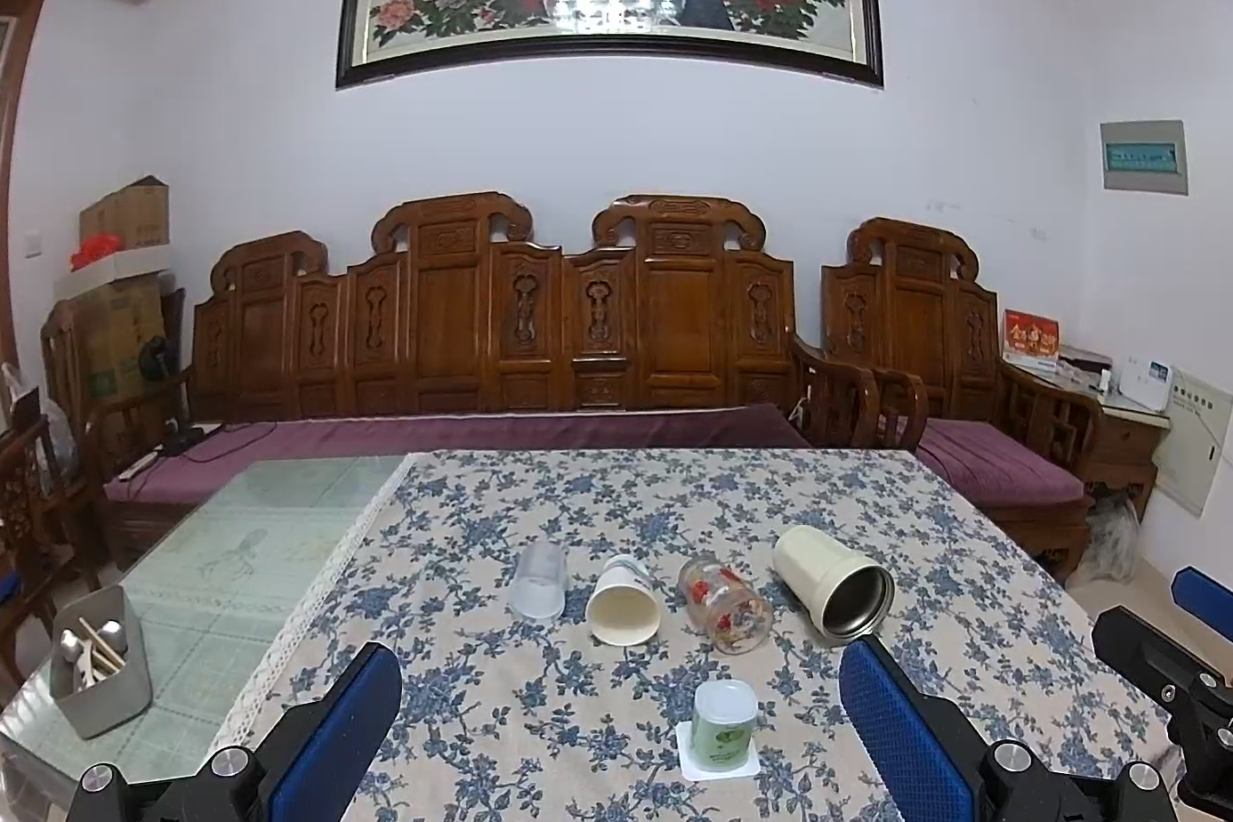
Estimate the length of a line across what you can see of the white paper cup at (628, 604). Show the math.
Actual span ≈ 7.1 cm
Edges: (593, 589), (660, 618)
Span in pixels = sqrt((660 - 593)^2 + (618 - 589)^2) = 73 px
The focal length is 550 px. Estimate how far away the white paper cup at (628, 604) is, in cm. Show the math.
Depth = focal length * actual span / span in pixels = 550 * 7.1 / 73 = 53.5 cm
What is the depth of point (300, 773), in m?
0.07
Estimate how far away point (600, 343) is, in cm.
158.5
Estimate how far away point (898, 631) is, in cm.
52.9
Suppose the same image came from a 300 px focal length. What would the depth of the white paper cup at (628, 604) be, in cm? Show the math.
Depth = focal length * actual span / span in pixels = 300 * 7.1 / 73 = 29.2 cm
